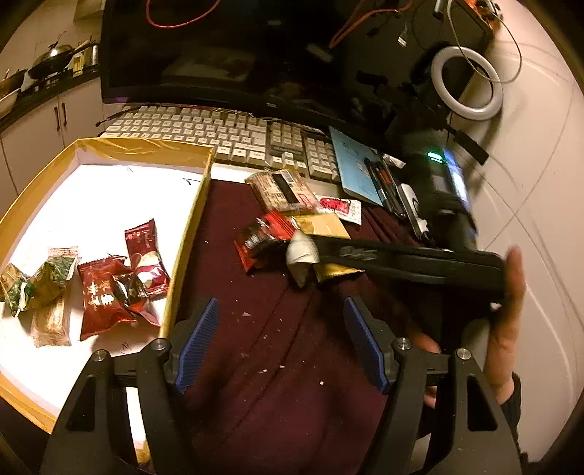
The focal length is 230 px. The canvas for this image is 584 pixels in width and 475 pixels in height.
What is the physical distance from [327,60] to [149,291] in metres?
0.408

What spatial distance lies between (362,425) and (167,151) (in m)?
0.365

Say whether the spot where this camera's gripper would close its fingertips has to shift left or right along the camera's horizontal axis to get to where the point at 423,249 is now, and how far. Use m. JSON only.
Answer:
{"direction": "right", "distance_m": 0.075}

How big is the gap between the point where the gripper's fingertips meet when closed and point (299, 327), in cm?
6.4

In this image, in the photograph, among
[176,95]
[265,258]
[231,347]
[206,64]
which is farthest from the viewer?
[176,95]

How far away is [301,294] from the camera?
0.203m

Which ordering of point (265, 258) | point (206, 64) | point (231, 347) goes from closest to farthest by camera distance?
point (231, 347) → point (265, 258) → point (206, 64)

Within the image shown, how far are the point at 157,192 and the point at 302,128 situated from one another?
11.46 inches

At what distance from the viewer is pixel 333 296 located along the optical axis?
0.211 m

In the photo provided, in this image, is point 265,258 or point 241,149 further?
point 241,149

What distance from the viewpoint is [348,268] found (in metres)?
0.222

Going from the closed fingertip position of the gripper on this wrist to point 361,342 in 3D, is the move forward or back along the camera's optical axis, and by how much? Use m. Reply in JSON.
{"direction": "back", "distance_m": 0.044}

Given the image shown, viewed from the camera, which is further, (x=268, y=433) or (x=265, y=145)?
(x=265, y=145)

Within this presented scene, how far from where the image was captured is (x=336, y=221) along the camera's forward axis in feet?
0.793

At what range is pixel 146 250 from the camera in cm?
16.9

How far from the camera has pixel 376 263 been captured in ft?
0.396

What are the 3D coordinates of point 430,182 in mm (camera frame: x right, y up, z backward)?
(88, 35, -110)

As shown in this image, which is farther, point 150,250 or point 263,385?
point 150,250

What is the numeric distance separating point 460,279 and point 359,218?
21.2cm

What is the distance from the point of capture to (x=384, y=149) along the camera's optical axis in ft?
1.431

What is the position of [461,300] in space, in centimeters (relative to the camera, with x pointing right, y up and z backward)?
(9.9, -3.3, -9.1)

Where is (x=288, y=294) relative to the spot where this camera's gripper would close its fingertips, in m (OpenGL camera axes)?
(0.007, -0.014, -0.069)

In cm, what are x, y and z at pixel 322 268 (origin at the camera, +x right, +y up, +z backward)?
(3.9, -2.7, -21.1)

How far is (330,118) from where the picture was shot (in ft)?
1.255

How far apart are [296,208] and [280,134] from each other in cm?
17.4

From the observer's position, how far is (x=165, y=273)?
0.533ft

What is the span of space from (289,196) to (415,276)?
7.55 inches
